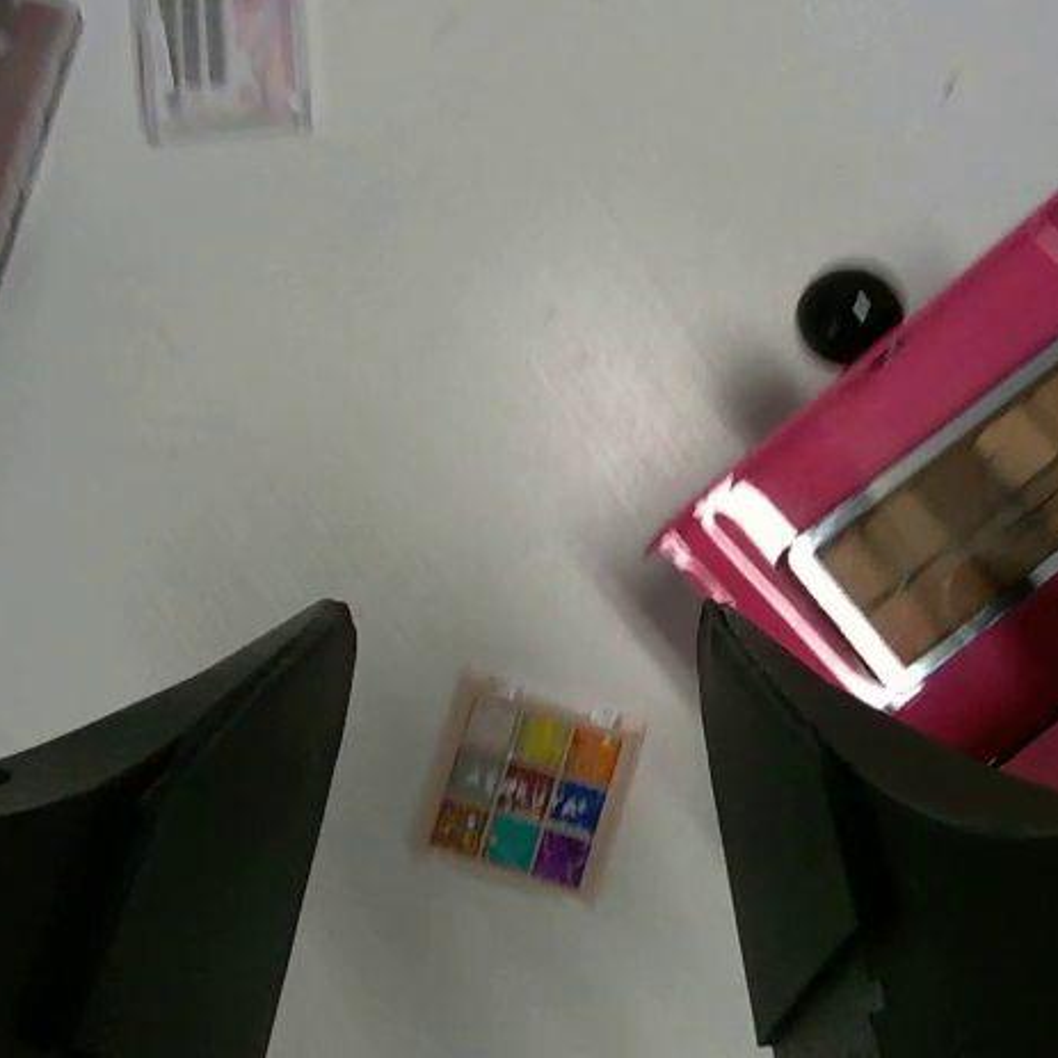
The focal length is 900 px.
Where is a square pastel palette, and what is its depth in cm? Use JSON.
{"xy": [533, 773], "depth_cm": 32.6}
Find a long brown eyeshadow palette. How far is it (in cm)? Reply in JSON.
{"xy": [924, 556], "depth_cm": 25.5}
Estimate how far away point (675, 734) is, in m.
0.329
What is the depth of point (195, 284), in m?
0.338
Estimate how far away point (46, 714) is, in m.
0.330
